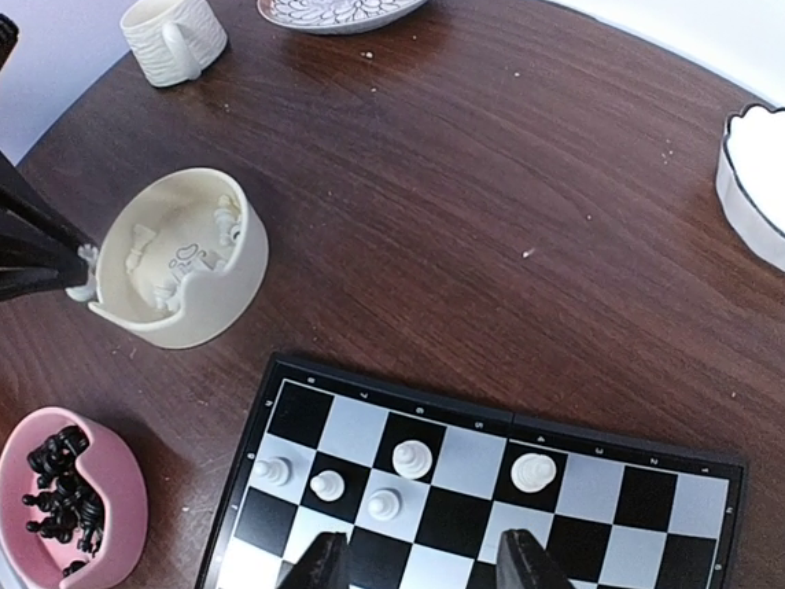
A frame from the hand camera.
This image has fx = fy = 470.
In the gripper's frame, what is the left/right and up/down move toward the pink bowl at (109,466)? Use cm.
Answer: Left 18.4cm / down 9.0cm.
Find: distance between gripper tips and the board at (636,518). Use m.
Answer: 0.165m.
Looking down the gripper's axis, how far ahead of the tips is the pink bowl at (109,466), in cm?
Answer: 10.3cm.
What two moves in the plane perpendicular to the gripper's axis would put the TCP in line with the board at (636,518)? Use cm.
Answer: Right 11.0cm / down 9.3cm.
